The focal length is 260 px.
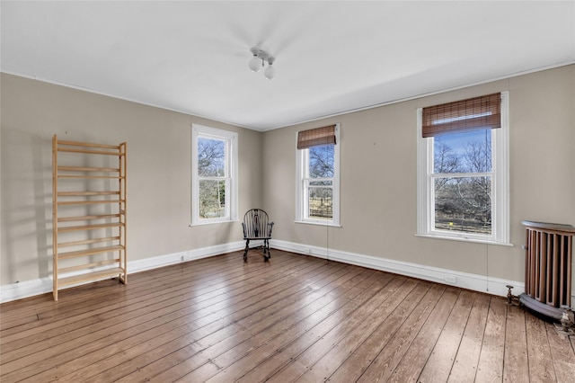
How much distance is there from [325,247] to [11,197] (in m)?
4.36

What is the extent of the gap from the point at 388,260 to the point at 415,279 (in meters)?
0.44

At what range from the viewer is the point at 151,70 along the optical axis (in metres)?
2.91

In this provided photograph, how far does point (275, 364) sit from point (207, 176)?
12.2ft

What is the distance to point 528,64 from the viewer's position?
2.76m

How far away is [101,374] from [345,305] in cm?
220

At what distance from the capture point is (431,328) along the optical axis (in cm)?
239

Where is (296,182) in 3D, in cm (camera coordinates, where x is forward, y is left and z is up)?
(521, -17, 17)

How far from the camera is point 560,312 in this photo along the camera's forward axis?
2.39 meters

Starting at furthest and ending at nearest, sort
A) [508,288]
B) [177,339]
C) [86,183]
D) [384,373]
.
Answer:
[86,183], [508,288], [177,339], [384,373]

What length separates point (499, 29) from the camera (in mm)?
2160

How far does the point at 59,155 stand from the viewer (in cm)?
325

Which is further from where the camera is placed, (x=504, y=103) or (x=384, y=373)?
(x=504, y=103)

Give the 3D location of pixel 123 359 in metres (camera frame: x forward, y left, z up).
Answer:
(1.94, 1.23, -1.26)

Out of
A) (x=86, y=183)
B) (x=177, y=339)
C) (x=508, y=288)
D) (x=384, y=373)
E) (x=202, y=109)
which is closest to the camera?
(x=384, y=373)

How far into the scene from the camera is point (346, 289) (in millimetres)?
3328

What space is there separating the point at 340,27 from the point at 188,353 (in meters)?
2.88

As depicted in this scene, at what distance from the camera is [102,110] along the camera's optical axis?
3604 mm

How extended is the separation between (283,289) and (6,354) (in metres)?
2.48

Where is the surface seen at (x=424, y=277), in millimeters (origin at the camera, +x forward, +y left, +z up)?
(3611, -1913, -1198)

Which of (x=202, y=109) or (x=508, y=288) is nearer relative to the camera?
(x=508, y=288)

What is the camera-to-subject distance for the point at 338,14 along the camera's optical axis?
1978 mm

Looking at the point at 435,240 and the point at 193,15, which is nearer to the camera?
the point at 193,15
